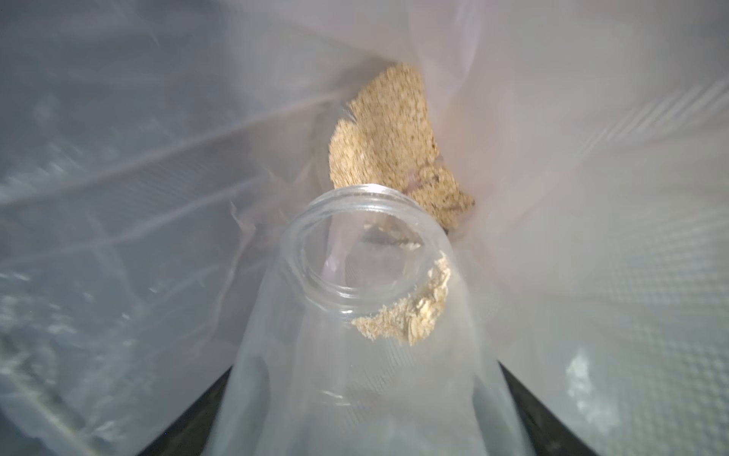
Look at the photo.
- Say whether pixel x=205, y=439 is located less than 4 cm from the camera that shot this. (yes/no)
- No
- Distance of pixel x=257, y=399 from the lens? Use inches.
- 2.9 in
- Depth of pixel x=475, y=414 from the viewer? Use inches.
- 2.9 in
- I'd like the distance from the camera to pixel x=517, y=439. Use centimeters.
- 7.4 cm
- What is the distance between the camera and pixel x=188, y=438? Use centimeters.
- 6.3 cm
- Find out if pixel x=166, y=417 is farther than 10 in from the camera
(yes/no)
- No
